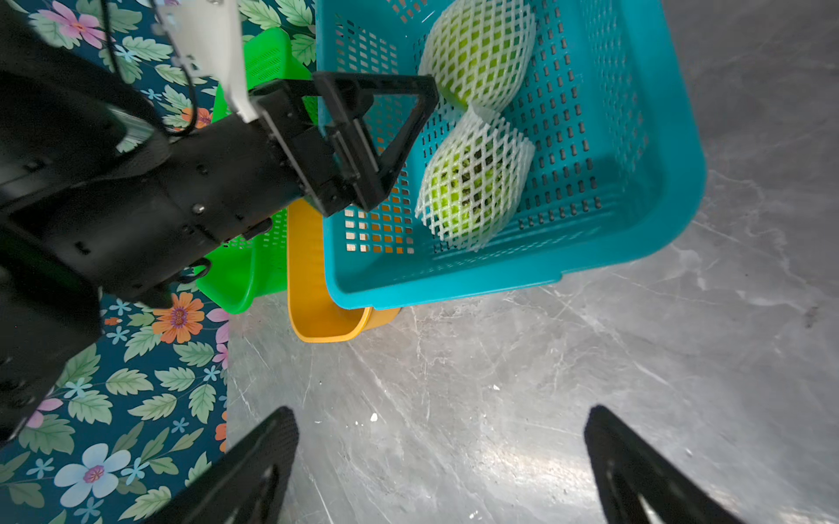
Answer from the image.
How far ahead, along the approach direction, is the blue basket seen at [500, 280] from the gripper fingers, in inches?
3.1 inches
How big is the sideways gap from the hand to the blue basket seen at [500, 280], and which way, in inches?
1.4 inches right
